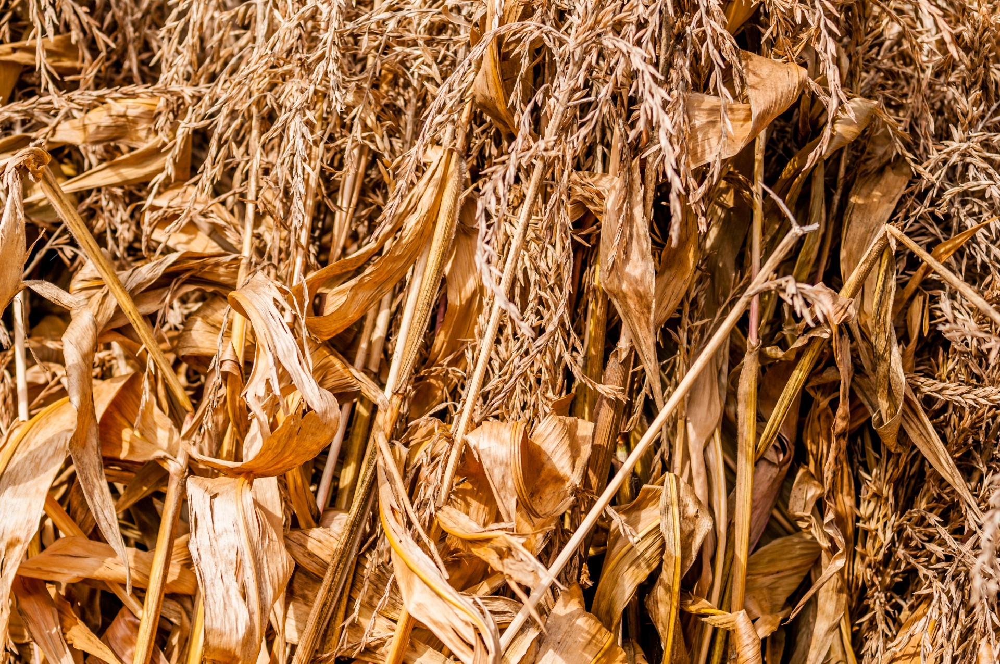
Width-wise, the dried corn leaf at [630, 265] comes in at 4.5cm.
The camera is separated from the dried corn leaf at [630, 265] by 84.0cm.
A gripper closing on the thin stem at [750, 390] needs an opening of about 1.2cm.
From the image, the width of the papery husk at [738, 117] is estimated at 6.3cm.
